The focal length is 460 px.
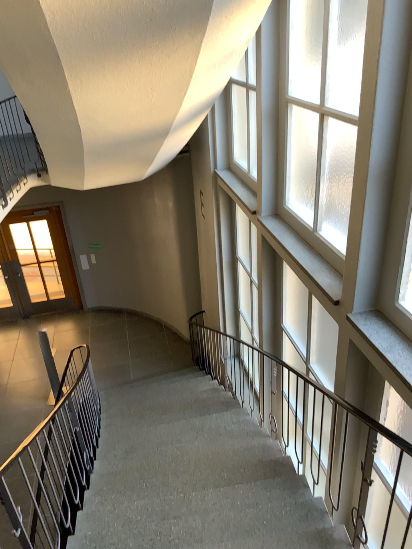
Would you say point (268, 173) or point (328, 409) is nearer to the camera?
point (328, 409)

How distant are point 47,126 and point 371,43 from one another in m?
2.55

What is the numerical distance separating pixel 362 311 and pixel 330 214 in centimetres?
81

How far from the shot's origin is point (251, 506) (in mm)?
3029

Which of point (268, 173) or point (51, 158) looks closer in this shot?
point (268, 173)

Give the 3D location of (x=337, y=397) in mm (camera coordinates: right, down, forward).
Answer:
(836, 813, 2902)

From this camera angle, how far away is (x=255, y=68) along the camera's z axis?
420 cm

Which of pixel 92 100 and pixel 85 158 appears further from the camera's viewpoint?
pixel 85 158

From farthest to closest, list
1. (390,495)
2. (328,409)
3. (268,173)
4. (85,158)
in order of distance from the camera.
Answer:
(85,158)
(268,173)
(328,409)
(390,495)

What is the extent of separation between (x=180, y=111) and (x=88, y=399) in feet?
8.88

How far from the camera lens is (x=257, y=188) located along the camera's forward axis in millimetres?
4449

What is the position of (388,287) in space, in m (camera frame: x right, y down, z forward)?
(1.00, 0.10, 2.49)

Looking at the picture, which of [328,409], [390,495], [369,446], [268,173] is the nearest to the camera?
[390,495]

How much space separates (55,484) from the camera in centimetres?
269

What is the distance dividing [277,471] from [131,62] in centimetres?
305

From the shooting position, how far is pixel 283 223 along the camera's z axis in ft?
13.0

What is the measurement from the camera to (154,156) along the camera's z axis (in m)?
4.78

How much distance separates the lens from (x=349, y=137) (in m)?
2.72

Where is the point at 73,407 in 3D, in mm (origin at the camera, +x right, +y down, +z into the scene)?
(-1118, 1176, 3873)

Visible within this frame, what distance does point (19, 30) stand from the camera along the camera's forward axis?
223 centimetres

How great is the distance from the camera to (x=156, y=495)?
3252 millimetres

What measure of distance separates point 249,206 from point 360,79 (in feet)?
8.66

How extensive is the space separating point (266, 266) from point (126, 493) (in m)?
2.43
